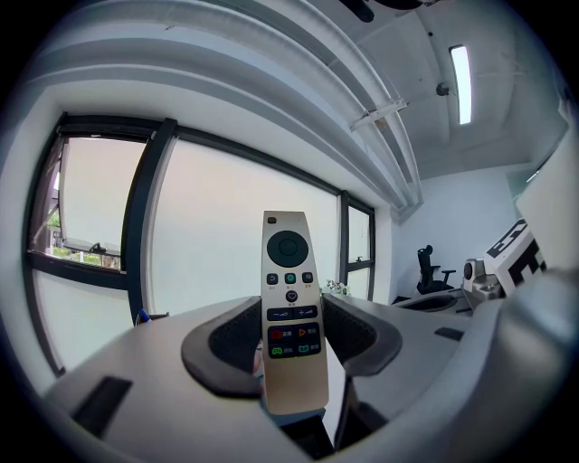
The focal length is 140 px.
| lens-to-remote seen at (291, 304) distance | 8.6 cm |
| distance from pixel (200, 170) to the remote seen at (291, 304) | 91.3 cm |
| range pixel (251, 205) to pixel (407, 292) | 311.8 cm |
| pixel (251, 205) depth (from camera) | 88.5 cm |
